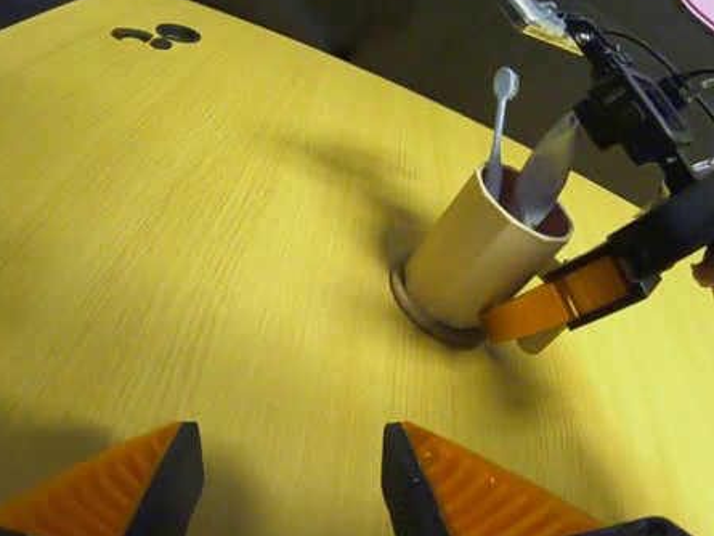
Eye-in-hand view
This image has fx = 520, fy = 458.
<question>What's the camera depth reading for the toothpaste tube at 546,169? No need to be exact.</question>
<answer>Roughly 0.29 metres.</answer>
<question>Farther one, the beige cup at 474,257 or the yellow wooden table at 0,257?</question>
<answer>The beige cup is more distant.</answer>
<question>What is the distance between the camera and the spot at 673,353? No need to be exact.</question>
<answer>0.50 metres.</answer>
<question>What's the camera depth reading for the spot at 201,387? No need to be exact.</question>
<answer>Close to 0.24 metres.</answer>
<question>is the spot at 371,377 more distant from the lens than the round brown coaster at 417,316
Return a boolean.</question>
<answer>false</answer>
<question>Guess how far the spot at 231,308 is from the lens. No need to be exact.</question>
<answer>0.29 metres, roughly.</answer>
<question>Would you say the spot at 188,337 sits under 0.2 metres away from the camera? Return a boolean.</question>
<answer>false</answer>
